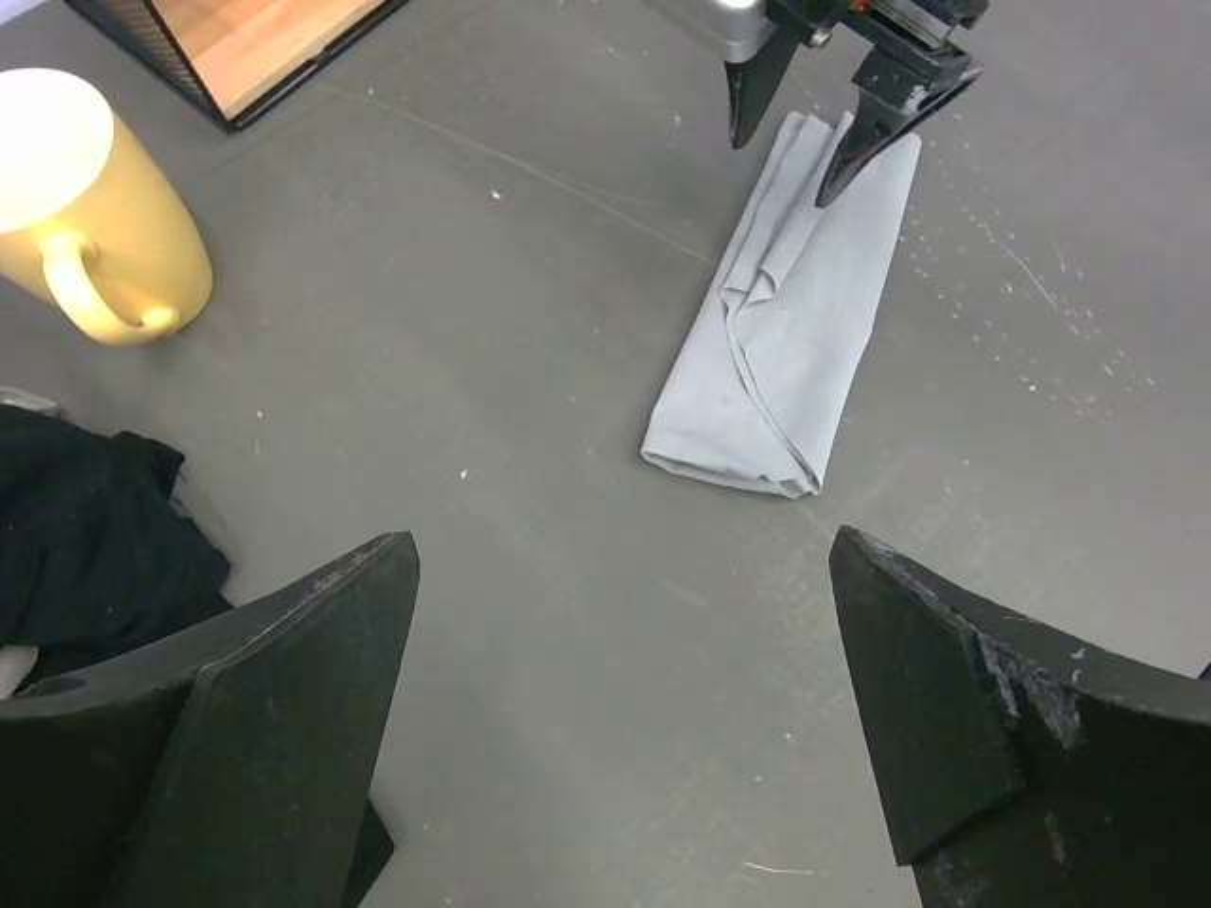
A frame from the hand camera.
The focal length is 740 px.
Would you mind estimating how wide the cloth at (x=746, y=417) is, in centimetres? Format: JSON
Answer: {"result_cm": 8.2}
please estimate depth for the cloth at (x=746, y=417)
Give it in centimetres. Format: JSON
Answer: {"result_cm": 35.2}
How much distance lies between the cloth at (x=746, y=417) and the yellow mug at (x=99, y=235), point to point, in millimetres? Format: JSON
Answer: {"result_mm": 285}
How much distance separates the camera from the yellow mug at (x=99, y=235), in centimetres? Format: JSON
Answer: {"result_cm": 29.3}
